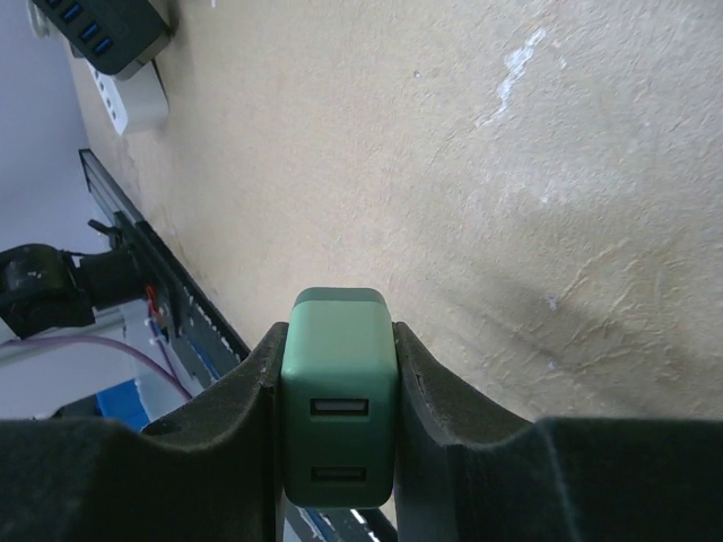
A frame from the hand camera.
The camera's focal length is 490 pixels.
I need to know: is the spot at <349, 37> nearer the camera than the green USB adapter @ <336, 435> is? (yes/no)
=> no
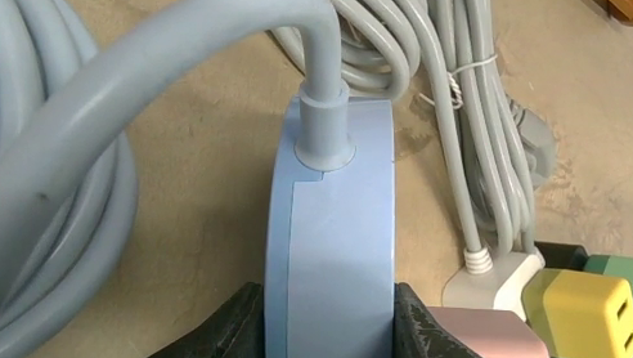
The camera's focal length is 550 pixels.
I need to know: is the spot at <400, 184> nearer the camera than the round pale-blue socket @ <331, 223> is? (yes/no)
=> no
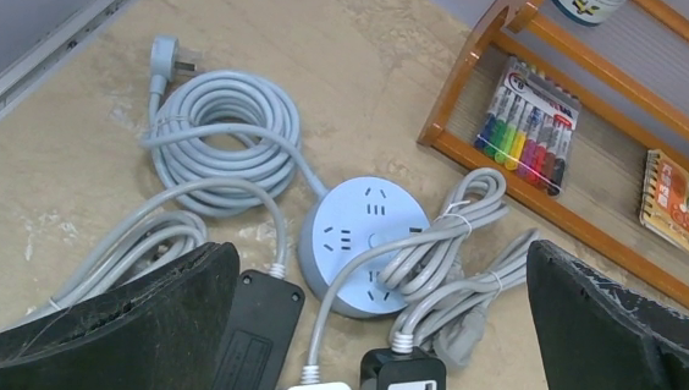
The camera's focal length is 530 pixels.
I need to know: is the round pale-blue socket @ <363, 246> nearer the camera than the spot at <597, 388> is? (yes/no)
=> no
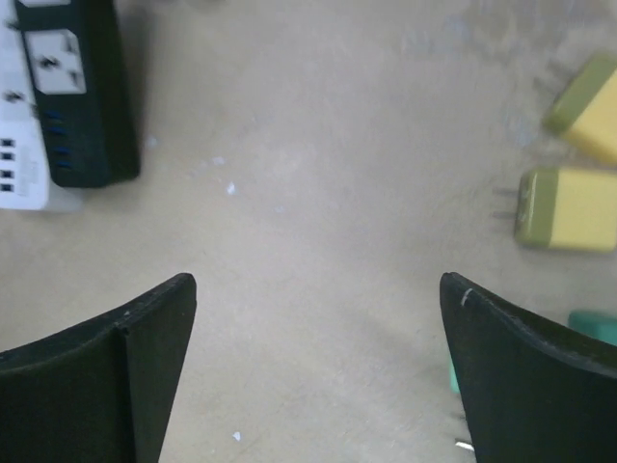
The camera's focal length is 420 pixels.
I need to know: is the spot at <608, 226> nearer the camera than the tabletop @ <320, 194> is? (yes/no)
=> yes
